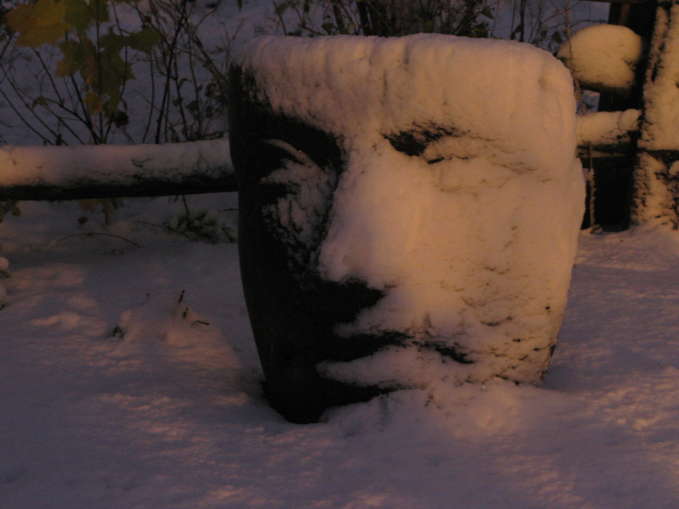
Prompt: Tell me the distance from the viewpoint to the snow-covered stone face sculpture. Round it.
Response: Around 6 feet.

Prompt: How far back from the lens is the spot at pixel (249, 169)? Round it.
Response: Around 6 feet.

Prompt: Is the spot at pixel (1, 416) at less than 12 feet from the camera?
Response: Yes.

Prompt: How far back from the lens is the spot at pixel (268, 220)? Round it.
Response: Around 6 feet.

